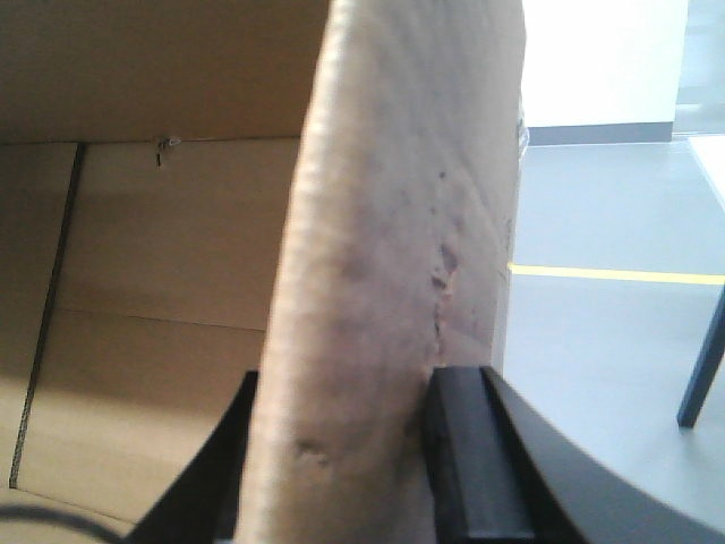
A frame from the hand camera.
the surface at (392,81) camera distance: 9.3 centimetres
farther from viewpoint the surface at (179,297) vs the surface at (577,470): the surface at (179,297)
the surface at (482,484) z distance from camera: 7.9 centimetres
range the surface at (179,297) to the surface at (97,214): 10.2 centimetres
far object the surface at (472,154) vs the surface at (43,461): the surface at (43,461)
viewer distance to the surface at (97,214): 42.5 centimetres
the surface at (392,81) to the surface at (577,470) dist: 6.5 centimetres
